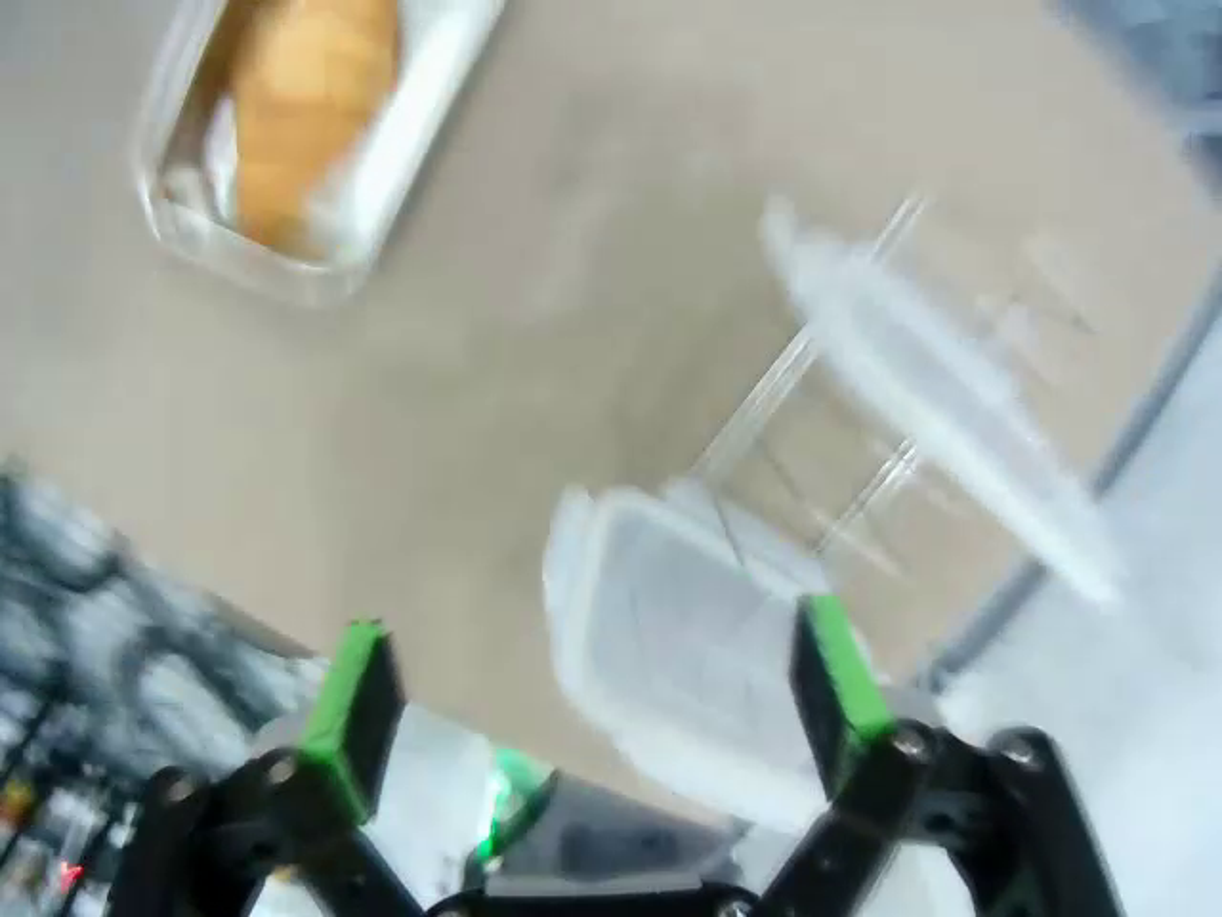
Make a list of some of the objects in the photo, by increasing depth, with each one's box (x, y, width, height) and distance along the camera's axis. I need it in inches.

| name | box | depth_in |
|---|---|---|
| clear plastic tray | [134, 0, 370, 306] | 11.5 |
| white plastic container | [544, 485, 283, 348] | 11.9 |

